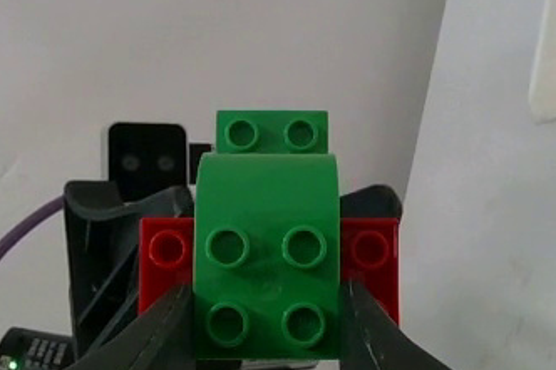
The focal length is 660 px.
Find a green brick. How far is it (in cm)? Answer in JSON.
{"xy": [265, 255], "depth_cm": 13.9}
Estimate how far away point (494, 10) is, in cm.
61.4
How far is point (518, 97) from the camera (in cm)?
53.6
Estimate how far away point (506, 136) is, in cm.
54.2
